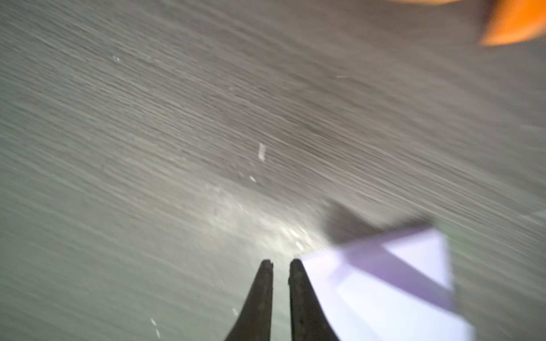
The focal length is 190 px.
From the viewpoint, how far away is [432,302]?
0.140 meters

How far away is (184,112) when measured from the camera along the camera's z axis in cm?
12.1

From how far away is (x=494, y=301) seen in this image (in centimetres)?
13.8

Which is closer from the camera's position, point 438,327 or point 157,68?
point 157,68

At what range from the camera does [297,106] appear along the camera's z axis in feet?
0.385

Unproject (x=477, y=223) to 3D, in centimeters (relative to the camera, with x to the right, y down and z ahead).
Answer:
(13.2, 3.8, 12.7)

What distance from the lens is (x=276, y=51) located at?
0.112 meters

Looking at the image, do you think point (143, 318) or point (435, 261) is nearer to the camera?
point (435, 261)

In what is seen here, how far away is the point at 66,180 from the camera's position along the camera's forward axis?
0.133 metres

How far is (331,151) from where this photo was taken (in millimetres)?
122

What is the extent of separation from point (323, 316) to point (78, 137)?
174 millimetres

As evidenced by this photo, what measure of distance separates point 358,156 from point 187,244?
0.133 metres

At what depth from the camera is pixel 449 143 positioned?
0.118 m

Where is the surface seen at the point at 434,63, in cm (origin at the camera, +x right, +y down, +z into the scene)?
(8.9, -5.4, 11.0)

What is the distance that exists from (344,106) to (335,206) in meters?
0.061

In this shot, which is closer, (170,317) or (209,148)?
(209,148)

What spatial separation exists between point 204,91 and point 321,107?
2.84 inches

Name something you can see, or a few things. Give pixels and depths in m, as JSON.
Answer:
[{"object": "paper", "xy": [384, 295], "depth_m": 0.139}]
